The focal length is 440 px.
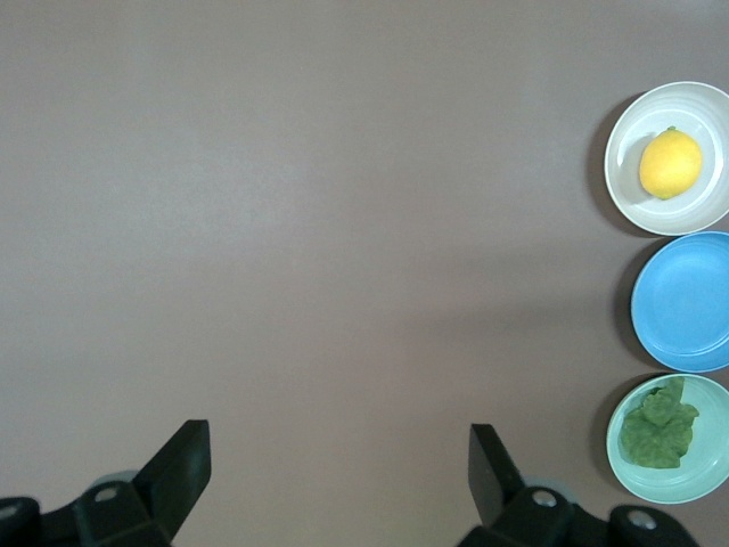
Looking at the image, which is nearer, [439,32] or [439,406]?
[439,32]

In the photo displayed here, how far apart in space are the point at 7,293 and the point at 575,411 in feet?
2.72

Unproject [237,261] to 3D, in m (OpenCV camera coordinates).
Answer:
(-0.181, -0.023, 0.611)

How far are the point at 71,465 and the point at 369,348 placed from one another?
1.563 ft

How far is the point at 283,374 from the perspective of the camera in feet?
2.07

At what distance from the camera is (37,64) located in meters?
0.57

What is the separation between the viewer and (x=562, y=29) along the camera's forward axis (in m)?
0.58

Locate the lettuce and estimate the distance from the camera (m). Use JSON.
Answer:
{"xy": [658, 429], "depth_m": 0.639}

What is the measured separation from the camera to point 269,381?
0.63 m

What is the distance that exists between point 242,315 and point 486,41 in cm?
49.6

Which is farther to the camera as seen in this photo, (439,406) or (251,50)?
(439,406)

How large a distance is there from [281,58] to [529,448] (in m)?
0.65

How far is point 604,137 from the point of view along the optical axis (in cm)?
59.5

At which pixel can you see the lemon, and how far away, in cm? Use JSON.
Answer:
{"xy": [669, 163], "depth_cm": 54.3}

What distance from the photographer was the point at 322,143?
592mm

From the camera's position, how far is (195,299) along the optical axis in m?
0.62

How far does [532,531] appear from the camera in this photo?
9.4cm

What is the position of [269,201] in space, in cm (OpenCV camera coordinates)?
(-13.4, -10.5, 60.1)
